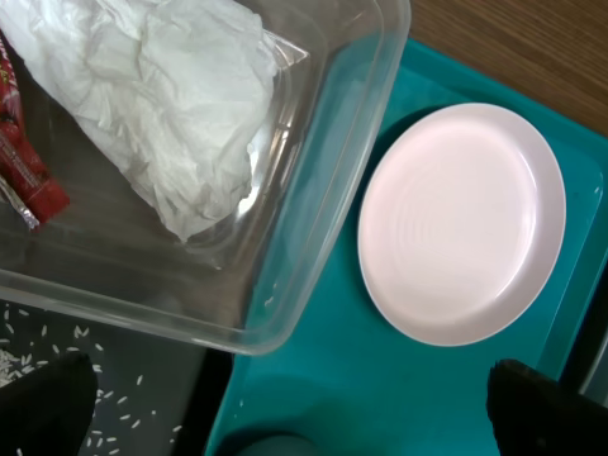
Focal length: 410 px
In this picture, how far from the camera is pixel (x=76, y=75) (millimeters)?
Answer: 200 mm from the camera.
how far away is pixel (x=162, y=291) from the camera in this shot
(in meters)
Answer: Depth: 0.273 m.
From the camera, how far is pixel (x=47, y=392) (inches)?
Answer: Pixel (x=47, y=392) sits about 3.0 in away.
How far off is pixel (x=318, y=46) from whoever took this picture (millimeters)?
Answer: I'd estimate 273 mm.
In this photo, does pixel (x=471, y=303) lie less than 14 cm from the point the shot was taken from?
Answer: No.
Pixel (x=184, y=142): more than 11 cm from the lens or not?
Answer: Yes.
